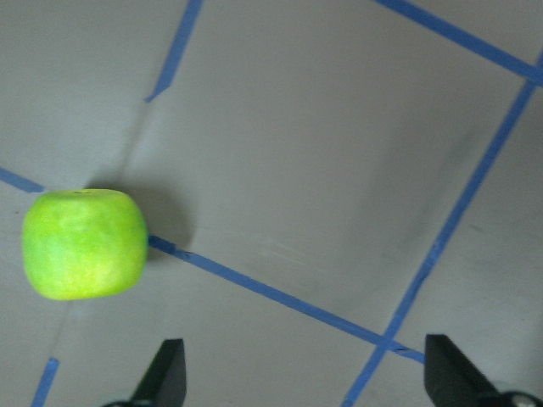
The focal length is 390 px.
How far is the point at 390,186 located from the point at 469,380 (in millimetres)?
202

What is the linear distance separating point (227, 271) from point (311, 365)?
0.109 meters

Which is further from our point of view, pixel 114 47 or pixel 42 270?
pixel 114 47

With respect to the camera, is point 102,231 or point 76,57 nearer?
point 102,231

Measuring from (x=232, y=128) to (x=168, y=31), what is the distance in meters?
0.080

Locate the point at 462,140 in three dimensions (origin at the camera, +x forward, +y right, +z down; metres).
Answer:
(0.294, 0.141, -0.047)

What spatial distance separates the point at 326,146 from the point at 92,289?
0.618ft

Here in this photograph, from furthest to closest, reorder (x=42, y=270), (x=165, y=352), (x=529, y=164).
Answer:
1. (x=529, y=164)
2. (x=42, y=270)
3. (x=165, y=352)

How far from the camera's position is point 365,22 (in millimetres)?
277

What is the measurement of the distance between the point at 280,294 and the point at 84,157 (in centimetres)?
18.6

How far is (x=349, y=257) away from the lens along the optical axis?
31.4 centimetres

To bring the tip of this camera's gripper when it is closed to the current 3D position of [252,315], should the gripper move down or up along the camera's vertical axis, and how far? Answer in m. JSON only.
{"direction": "down", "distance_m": 0.035}

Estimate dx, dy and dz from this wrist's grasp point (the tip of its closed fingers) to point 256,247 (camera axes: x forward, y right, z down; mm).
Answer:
(152, -25, -23)

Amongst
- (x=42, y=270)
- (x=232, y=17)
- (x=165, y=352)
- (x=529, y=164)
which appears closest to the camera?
(x=165, y=352)

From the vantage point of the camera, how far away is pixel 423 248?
0.312 m

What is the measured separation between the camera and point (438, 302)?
1.054ft

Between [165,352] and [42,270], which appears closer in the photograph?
[165,352]

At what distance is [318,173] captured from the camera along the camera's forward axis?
0.983 feet

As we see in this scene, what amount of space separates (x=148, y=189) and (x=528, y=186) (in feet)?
0.954

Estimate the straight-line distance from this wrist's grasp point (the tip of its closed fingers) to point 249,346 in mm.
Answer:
185

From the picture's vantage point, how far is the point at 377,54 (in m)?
0.281

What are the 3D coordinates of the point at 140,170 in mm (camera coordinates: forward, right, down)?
(301, -101, -26)

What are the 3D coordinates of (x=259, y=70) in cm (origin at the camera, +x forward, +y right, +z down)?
(28.4, -1.0, -9.6)

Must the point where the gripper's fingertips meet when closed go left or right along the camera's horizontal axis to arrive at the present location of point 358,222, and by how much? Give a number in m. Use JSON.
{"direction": "right", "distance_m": 0.055}

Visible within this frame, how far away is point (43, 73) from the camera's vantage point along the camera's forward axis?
0.940 feet

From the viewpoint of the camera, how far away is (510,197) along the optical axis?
0.993 ft

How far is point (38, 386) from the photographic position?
342mm
